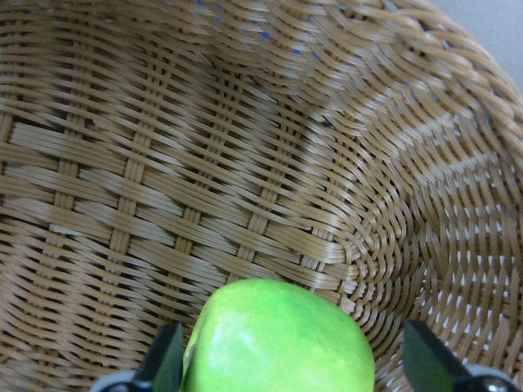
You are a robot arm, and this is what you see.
From the wrist cam's point of view, where is the apple at (x=265, y=335) relative to the gripper's aim, horizontally and vertically?
=> Move 1.1 cm left and 0.8 cm up to align with the apple at (x=265, y=335).
